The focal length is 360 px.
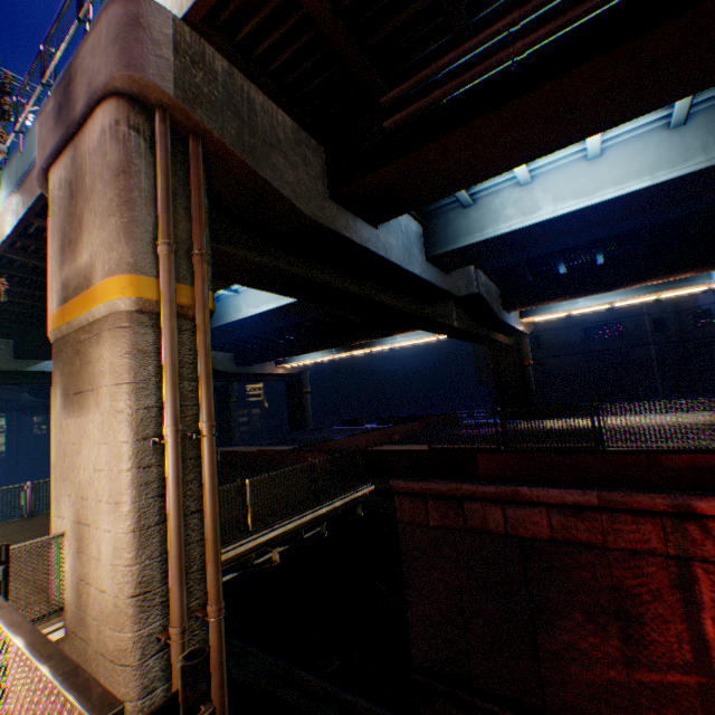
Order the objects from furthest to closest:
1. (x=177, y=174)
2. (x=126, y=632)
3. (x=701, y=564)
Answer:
(x=701, y=564), (x=177, y=174), (x=126, y=632)

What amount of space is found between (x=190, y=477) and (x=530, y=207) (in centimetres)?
1145

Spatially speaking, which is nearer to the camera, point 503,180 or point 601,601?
point 601,601

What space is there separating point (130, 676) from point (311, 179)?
8.81 meters

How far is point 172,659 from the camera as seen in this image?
4.60 m

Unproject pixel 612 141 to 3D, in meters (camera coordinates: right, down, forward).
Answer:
(6.94, -5.88, 9.72)

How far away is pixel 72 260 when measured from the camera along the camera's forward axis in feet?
19.4

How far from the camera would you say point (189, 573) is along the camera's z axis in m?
5.15

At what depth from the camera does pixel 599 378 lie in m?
36.4

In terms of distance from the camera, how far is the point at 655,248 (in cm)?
1786

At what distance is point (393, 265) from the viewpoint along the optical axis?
10.8m

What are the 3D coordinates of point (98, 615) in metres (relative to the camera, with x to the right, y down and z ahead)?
(-3.54, 3.52, 4.89)

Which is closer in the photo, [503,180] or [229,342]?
[503,180]

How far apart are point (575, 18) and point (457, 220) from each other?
6.89 m

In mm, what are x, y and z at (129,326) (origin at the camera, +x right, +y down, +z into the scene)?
(-3210, -432, 5023)

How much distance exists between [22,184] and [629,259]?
25.3m

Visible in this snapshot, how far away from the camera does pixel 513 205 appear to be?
11156 mm

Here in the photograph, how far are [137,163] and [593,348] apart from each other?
41.9 m

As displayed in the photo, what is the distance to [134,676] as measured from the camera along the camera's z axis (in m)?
4.49

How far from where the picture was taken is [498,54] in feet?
19.3

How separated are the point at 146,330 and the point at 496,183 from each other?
10730mm

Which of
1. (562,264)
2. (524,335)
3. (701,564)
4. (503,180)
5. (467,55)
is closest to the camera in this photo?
(467,55)

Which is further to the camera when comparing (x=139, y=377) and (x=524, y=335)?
(x=524, y=335)
